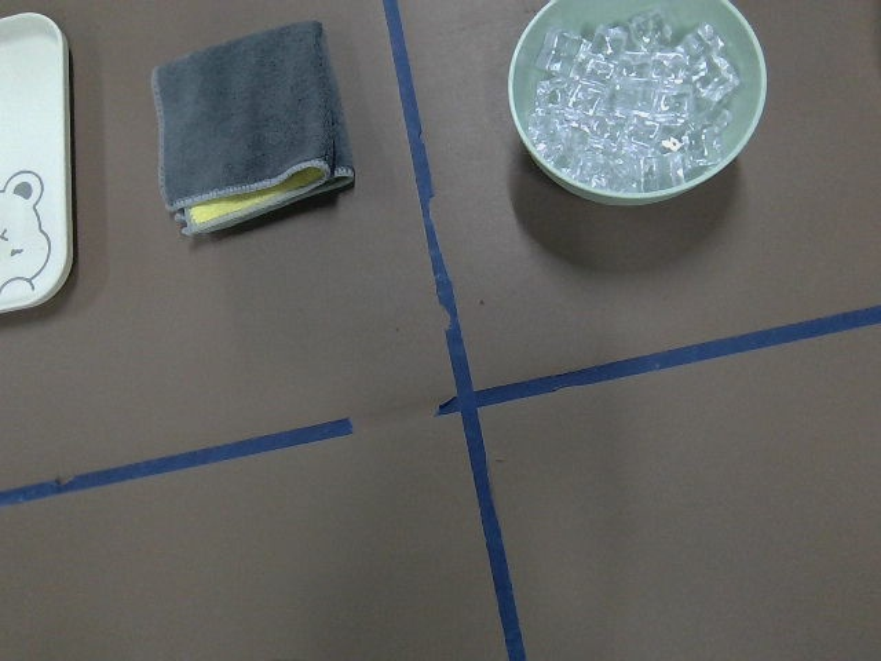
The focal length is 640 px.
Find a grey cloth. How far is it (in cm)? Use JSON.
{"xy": [249, 110], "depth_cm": 41.9}
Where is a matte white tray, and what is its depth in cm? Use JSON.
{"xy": [35, 109], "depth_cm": 45.7}
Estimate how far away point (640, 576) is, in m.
0.350
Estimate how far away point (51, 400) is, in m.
0.417
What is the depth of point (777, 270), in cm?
36.9
